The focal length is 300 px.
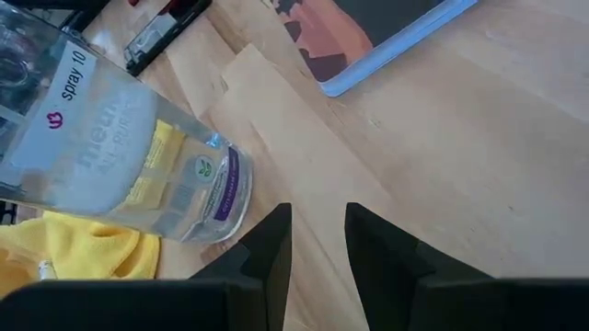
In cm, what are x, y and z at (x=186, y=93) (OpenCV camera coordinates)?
(-11.3, -7.9, 32.0)

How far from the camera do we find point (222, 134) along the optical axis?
267 millimetres

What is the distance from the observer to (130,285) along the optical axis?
0.03 metres

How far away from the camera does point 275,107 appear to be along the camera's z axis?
0.812 feet

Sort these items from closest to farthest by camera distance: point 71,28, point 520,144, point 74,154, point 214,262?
1. point 214,262
2. point 74,154
3. point 520,144
4. point 71,28

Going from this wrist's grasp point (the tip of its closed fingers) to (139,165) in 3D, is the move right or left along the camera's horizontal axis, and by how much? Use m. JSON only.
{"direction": "left", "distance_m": 0.084}

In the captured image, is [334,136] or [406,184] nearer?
[406,184]

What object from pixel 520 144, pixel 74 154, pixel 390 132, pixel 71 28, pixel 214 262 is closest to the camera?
pixel 214 262

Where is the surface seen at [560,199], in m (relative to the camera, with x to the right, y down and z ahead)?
(0.124, 0.015, 0.137)

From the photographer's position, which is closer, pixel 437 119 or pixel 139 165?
pixel 139 165

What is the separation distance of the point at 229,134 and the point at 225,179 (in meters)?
0.08

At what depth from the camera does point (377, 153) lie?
0.19 m

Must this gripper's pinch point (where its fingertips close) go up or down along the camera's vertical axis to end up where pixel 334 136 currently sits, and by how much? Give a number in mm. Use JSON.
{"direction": "up", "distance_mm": 40}

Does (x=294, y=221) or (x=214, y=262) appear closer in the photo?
(x=214, y=262)

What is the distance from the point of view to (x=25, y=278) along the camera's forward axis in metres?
0.25

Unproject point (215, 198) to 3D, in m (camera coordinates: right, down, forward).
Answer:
(-0.047, 0.019, 0.186)

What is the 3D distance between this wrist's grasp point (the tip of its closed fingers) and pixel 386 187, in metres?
0.08

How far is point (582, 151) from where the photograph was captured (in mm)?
140

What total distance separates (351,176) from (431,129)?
55 millimetres

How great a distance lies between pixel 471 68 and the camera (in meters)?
0.18

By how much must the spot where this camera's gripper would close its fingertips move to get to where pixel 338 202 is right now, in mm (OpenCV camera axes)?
(19, 4, 80)

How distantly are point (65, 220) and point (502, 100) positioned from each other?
352 millimetres

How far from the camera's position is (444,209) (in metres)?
0.16

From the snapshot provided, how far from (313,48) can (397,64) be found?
68mm

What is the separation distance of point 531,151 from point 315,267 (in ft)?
0.43

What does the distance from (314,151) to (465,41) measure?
11.9 cm

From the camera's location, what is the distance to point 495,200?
14.9 centimetres
